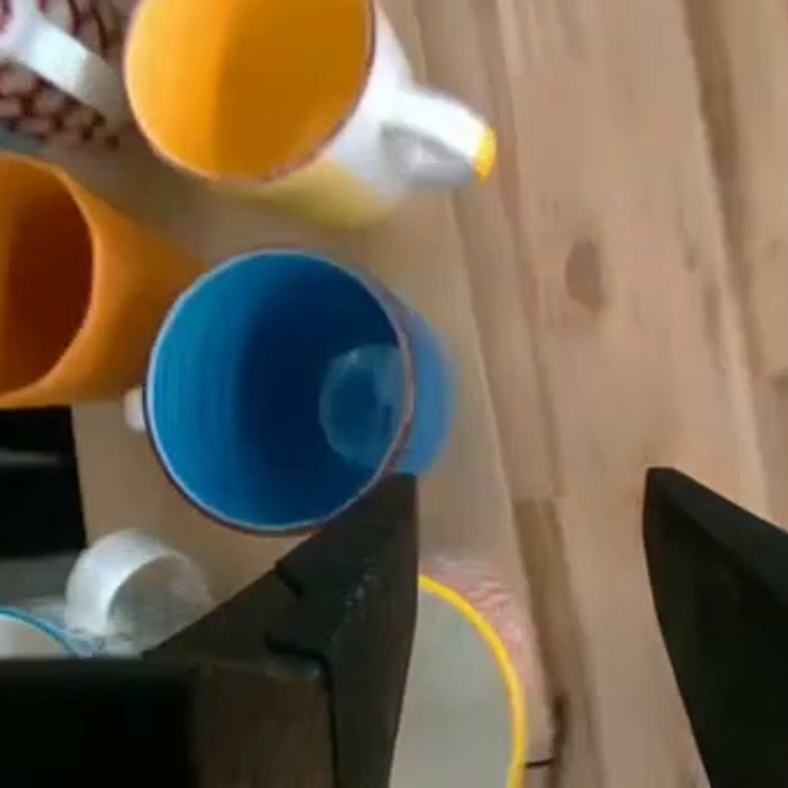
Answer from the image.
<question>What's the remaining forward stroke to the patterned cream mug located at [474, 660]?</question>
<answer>roughly 7 cm</answer>
